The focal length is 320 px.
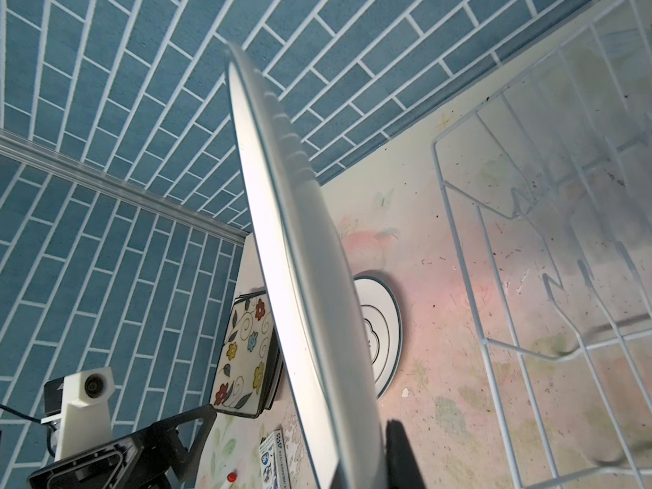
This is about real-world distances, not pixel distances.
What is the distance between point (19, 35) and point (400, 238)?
2.055 feet

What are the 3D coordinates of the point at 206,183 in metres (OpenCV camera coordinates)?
(-0.275, -0.135, 0.820)

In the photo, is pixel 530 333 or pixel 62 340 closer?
pixel 530 333

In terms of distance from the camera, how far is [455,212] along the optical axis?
41.1cm

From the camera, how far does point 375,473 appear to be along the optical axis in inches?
2.50

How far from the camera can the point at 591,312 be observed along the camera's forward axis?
25.6 cm

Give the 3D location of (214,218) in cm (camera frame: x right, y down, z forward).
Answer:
(-30.3, -6.4, 96.2)

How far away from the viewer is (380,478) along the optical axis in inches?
2.52

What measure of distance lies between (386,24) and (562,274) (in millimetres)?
380

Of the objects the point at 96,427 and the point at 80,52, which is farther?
the point at 80,52

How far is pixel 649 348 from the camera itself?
0.217 meters

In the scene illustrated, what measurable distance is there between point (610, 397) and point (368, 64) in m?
0.491

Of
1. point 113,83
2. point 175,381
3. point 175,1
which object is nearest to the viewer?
point 175,1

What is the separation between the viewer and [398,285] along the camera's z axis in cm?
45.1

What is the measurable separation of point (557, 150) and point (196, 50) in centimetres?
52.0

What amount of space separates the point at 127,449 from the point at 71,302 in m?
0.590

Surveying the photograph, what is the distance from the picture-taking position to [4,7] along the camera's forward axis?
1.706 ft

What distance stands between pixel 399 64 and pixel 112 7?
0.402m

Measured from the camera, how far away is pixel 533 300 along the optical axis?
29.8 centimetres

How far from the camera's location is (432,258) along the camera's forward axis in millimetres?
417

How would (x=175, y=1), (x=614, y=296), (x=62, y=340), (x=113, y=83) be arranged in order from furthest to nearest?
(x=62, y=340) → (x=113, y=83) → (x=175, y=1) → (x=614, y=296)

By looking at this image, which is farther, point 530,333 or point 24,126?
point 24,126

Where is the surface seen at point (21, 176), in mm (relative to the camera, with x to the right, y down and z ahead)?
(-609, -127, 759)
